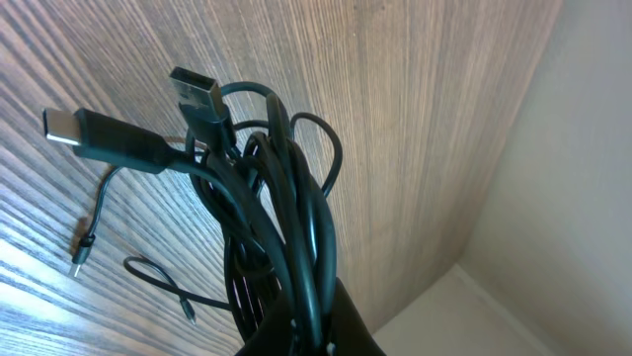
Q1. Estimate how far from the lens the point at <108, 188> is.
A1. 206 mm

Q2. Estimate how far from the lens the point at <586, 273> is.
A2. 638 mm

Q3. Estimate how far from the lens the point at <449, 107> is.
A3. 398 mm

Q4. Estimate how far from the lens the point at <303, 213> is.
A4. 87 mm

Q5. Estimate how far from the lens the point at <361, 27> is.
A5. 246 mm

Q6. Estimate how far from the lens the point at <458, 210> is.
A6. 675 mm

